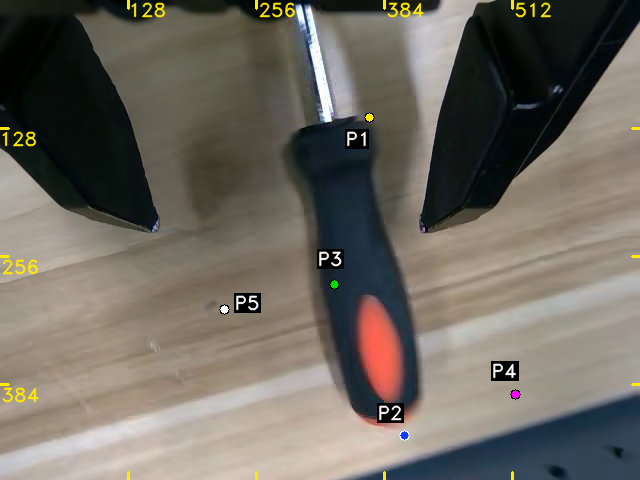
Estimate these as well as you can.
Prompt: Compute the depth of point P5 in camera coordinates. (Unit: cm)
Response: 13.8 cm.

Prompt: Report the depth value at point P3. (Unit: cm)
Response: 12.1 cm.

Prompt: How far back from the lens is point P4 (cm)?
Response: 15.1 cm.

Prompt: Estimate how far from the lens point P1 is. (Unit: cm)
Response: 12.3 cm.

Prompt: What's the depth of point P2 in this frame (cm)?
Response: 15.3 cm.

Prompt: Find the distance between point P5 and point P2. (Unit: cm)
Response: 8.6 cm.

